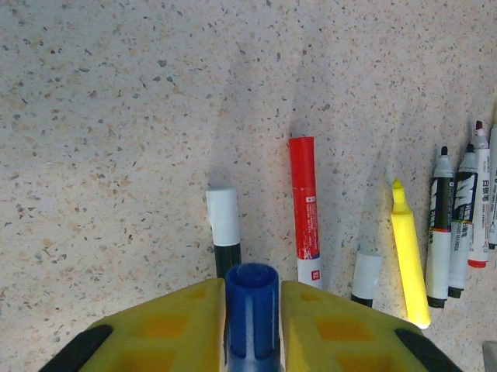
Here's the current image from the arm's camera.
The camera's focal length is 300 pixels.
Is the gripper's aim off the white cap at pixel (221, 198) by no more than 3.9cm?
Yep.
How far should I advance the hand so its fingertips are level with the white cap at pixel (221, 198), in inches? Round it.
~3in.
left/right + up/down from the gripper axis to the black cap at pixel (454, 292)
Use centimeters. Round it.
17cm to the right and 12cm down.
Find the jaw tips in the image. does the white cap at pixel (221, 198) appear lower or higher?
Higher.
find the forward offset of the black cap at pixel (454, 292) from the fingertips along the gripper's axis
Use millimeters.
~119mm.
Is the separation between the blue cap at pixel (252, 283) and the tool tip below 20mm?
Yep.
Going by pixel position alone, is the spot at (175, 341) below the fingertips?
Yep.
